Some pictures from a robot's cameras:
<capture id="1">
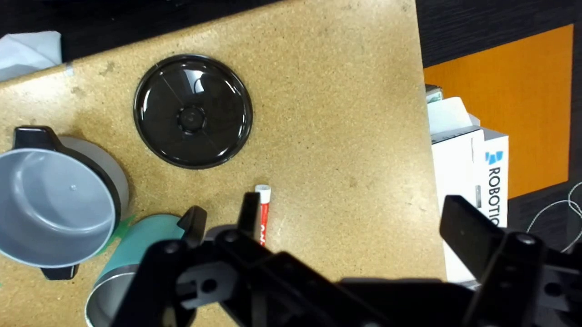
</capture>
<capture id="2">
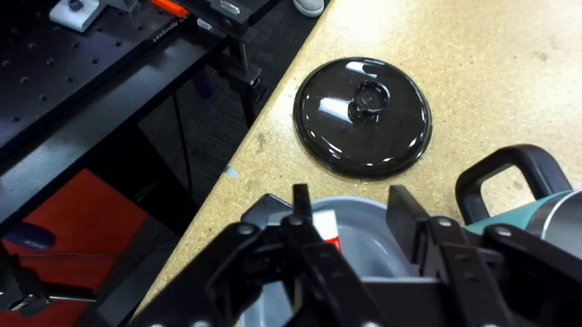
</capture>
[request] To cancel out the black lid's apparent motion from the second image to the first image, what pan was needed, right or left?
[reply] left
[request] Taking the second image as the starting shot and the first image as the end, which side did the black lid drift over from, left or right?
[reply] right
